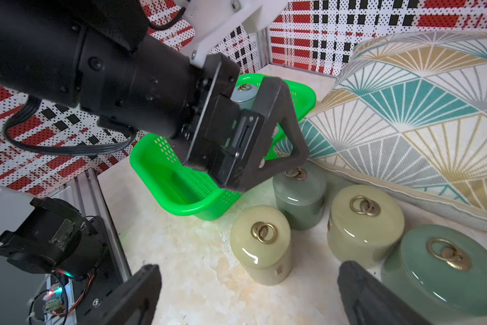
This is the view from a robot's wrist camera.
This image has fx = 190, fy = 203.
> how far should the hand go to the side and up or down to be in front of the pillow near (415, 125)
A: right 207 mm and up 27 mm
B: left 207 mm and up 27 mm
C: left 207 mm and down 27 mm
D: right 207 mm and down 27 mm
A
> Which way should the end effector shift to line up with the basket near (185, 190), left or right?
A: right
B: left
B
> do i go right to grab the grey-green cylindrical tea canister near (442, 272)?
A: No
B: Yes
B
